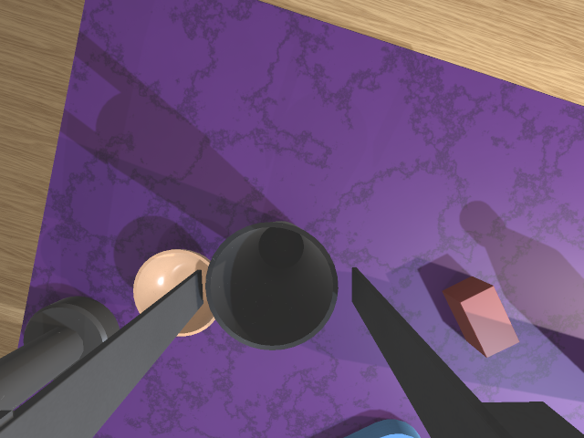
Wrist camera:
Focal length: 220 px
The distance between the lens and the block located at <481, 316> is 8.8 in.
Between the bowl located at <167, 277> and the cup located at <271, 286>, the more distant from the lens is the bowl.
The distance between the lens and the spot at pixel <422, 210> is 9.5 in.
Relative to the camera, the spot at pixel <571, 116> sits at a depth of 9.1 in.
